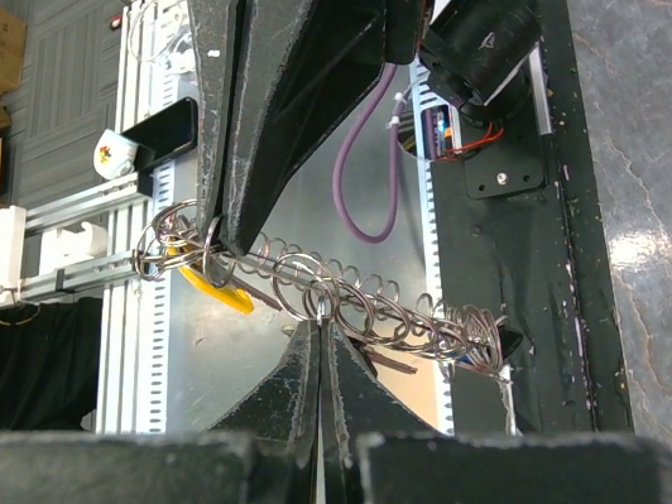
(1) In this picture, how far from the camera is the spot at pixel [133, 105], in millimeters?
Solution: 807 millimeters
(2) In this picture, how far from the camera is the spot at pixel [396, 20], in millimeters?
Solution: 164 millimeters
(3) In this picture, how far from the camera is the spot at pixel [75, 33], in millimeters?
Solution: 2444 millimeters
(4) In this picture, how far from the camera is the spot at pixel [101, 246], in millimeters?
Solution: 768 millimeters
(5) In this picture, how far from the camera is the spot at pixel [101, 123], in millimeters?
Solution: 2193 millimeters
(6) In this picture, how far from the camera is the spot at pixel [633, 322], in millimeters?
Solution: 433 millimeters
